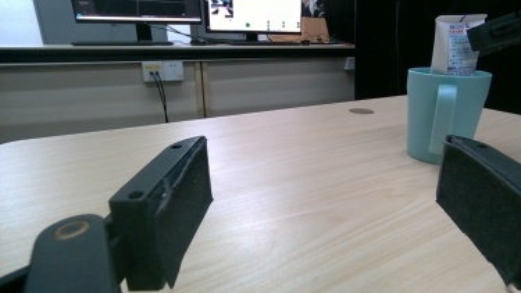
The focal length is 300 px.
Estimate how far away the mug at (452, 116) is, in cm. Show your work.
Actual size: about 7.2 cm
Opposite edges: (407, 113), (478, 118)
Size in the image = sqrt((478 - 407)^2 + (118 - 113)^2) = 71 px
Distance from the camera = focal length * actual size / size in the image = 300 * 7.2 / 71 = 30.4 cm
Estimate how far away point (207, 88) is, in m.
1.398
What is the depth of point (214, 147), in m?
0.384
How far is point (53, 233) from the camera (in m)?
0.059
